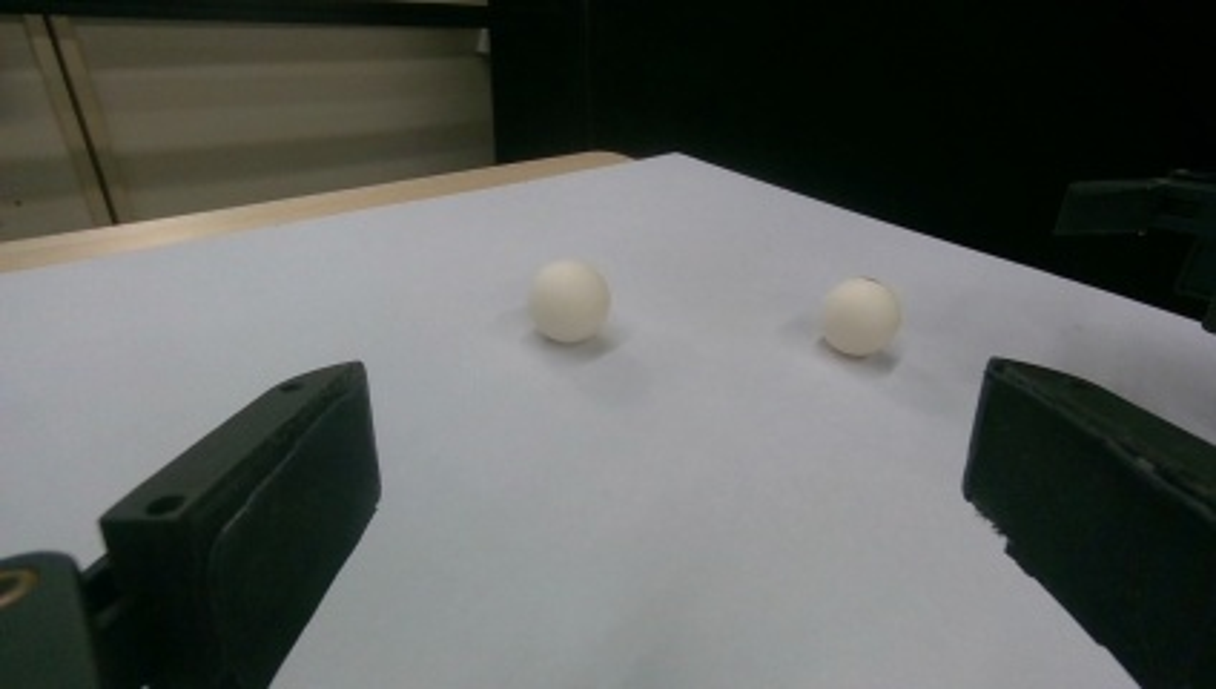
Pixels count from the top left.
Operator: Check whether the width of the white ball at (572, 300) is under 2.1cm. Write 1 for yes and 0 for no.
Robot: 0
